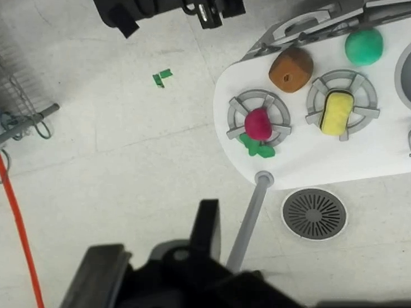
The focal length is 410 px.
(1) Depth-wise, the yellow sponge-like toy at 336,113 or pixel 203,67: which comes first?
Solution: yellow sponge-like toy at 336,113
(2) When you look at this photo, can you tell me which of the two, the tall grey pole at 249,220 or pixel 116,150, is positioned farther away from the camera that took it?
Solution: pixel 116,150
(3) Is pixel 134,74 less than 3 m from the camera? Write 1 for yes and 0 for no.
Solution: 1
